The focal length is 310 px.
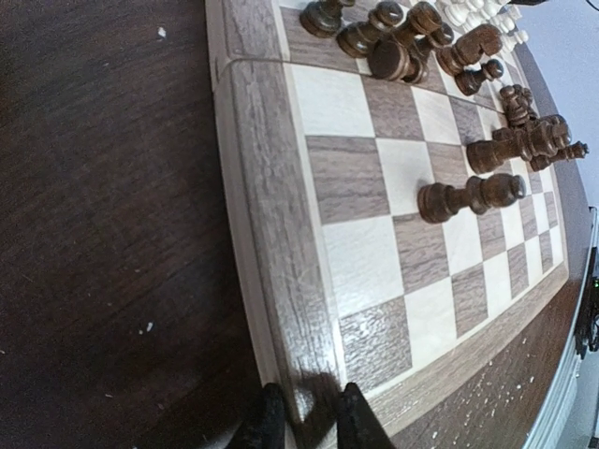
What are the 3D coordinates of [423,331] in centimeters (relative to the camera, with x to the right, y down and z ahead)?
(4.8, 4.1, 12.1)

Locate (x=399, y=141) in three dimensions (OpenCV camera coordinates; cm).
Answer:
(3.9, -4.0, 12.8)

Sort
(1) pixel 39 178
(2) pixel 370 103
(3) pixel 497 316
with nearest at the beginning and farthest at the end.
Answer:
(1) pixel 39 178 < (2) pixel 370 103 < (3) pixel 497 316

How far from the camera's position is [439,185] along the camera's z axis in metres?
0.13

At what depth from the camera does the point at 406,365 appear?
0.374 feet

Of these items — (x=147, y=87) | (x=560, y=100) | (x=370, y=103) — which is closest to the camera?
(x=147, y=87)

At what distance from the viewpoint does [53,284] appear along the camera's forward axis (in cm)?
7.7

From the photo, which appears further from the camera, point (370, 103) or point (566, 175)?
point (566, 175)

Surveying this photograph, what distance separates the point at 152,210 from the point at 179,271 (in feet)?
0.07

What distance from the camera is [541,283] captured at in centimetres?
20.0

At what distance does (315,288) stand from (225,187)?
4.4cm

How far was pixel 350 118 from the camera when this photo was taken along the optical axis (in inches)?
4.54

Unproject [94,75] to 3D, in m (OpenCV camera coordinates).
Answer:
(-0.079, -0.058, 0.088)

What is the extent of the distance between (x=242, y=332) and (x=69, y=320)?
0.198 feet

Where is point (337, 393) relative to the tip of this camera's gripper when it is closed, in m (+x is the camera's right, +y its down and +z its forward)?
(0.008, -0.001, 0.000)

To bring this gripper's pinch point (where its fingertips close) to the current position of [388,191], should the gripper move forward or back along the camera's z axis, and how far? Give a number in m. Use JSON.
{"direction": "forward", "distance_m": 0.027}

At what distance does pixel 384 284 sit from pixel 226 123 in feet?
0.26

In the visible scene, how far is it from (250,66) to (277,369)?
0.10 meters

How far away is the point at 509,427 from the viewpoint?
0.20 metres

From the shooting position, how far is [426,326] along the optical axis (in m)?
0.12

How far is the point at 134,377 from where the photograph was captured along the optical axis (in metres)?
0.09

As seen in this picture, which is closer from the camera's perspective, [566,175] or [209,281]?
[209,281]

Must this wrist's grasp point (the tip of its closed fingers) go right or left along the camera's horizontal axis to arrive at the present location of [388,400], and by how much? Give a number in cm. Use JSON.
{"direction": "right", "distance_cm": 3.0}

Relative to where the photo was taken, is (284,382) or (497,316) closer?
(284,382)

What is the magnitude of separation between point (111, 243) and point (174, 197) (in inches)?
1.04

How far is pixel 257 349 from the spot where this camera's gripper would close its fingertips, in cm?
2.4

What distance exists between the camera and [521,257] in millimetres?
178
